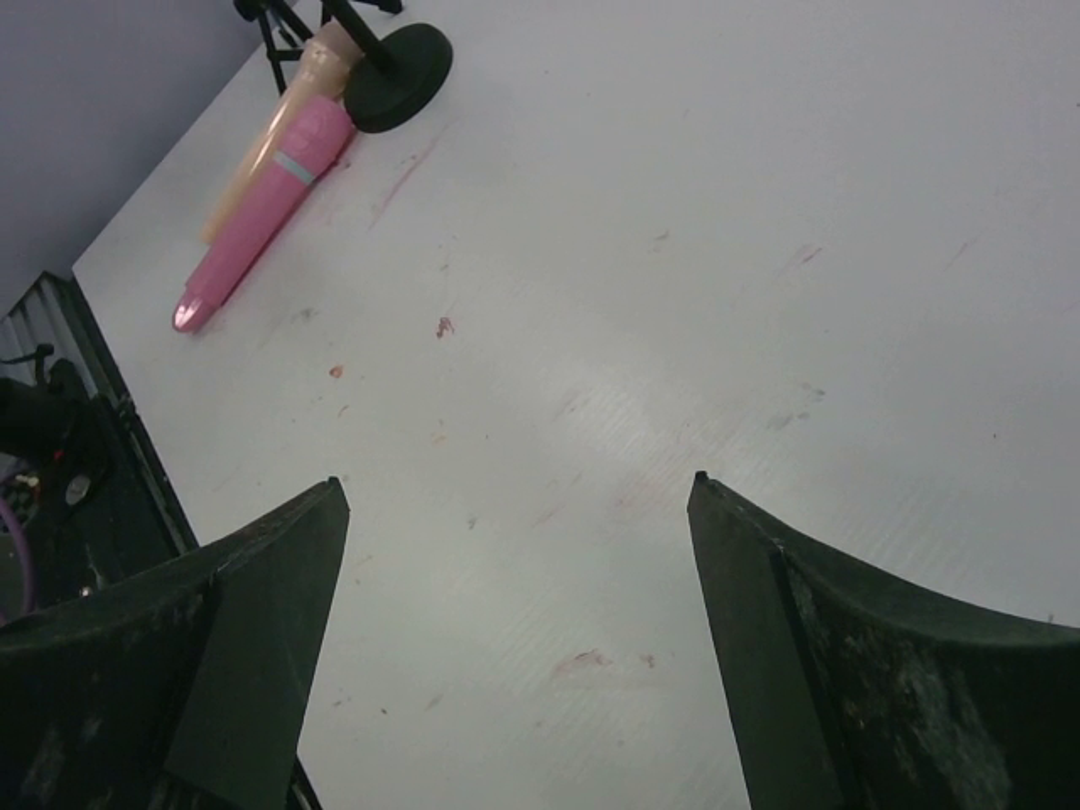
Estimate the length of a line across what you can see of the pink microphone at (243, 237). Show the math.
Actual size ≈ 23.4 cm
Edge pixels: (179, 329), (338, 105)
Apparent size = sqrt((338 - 179)^2 + (329 - 105)^2) = 275 px
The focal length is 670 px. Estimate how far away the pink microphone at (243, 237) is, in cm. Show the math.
Distance from the camera = focal length * actual size / apparent size = 670 * 23.4 / 275 = 57.0 cm
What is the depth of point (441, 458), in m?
0.398
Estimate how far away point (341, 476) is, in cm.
43.1
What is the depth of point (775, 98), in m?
0.387
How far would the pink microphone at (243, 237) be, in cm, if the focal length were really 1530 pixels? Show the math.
Distance from the camera = focal length * actual size / apparent size = 1530 * 23.4 / 275 = 130.2 cm
